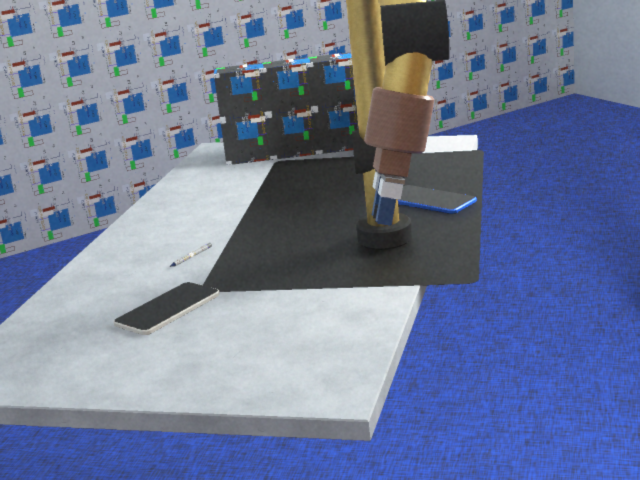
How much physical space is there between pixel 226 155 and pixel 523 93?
380.2cm

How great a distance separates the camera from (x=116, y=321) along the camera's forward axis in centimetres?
163.8

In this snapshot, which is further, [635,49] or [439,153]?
[635,49]

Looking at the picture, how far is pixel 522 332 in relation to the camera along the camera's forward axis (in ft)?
11.477

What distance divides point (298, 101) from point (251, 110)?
0.326 feet

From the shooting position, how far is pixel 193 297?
169.1 cm

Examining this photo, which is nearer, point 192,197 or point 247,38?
point 192,197

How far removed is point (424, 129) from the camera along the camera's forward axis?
1299 millimetres

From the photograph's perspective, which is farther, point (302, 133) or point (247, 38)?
point (247, 38)

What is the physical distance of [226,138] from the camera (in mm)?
2311

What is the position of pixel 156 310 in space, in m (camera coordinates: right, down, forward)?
(-0.246, 0.106, 1.660)

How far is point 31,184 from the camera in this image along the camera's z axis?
180.30 inches

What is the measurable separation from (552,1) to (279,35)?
1642 millimetres

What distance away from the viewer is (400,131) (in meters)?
1.284

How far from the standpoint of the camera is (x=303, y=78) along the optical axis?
2276 millimetres

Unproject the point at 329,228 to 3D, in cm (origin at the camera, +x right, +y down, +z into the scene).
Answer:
(1.7, -2.0, 192.6)

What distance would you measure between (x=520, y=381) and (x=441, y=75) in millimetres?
2634
